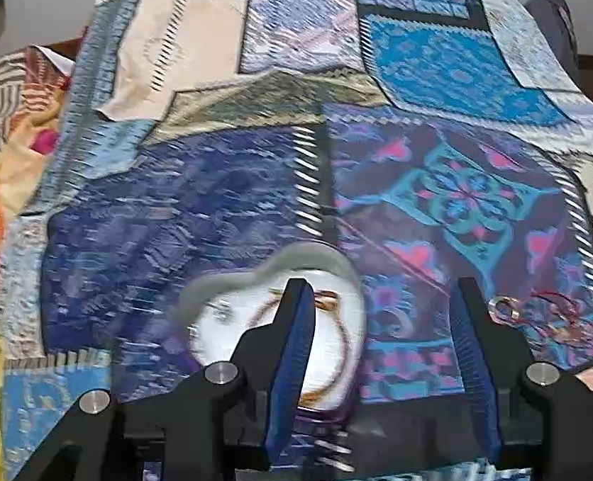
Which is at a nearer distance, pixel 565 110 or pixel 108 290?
pixel 108 290

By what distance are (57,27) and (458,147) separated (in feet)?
5.150

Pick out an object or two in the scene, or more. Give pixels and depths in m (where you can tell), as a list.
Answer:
- bracelet (311, 341)
- bed (453, 79): 0.528 m
- heart box (269, 292)

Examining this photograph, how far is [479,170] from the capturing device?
0.307m

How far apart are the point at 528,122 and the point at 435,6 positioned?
11.57 inches

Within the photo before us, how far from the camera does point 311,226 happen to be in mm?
283

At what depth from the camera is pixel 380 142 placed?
0.314 metres

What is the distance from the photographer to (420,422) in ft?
0.673

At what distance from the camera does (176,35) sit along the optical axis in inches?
21.11

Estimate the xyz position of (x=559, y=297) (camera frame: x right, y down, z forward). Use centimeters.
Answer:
(17.4, 4.4, 25.5)

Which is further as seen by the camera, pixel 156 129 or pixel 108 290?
pixel 156 129

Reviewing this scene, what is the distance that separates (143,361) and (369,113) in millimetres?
265

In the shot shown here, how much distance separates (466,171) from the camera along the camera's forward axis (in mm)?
302

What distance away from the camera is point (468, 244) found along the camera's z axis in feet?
0.876

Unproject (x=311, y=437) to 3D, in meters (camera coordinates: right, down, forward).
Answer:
(0.004, 0.097, 0.200)

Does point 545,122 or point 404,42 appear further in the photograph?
point 404,42

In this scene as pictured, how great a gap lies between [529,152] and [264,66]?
0.340m

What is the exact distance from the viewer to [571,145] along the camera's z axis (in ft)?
1.194
